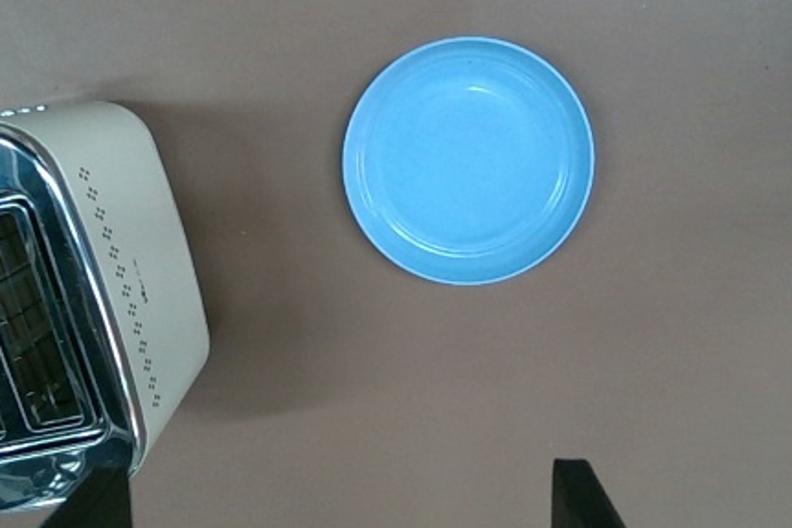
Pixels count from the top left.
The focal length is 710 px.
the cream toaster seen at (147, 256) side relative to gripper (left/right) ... Left.
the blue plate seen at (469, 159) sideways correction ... Right by 7 centimetres.
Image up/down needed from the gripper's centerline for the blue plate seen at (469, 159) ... Up.
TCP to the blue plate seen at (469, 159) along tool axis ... 42 centimetres.
